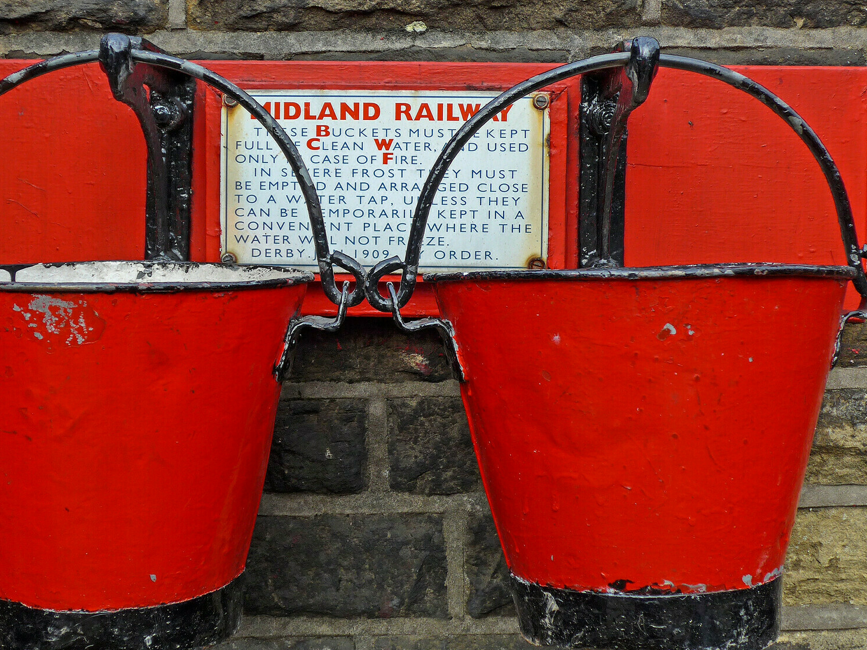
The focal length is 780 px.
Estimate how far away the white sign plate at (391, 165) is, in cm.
88.7
